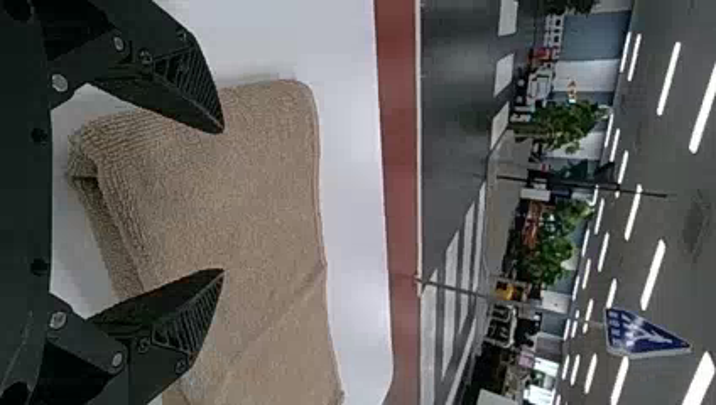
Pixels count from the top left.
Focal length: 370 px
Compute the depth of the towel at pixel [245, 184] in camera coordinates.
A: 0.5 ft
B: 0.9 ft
B
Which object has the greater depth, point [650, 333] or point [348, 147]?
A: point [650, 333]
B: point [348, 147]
A
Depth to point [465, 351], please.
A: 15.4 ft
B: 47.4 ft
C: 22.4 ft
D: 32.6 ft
C
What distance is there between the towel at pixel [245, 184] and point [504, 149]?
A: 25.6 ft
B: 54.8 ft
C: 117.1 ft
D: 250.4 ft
A
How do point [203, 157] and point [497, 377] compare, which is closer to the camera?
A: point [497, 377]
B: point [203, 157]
B
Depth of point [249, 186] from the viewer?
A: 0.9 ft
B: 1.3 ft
A
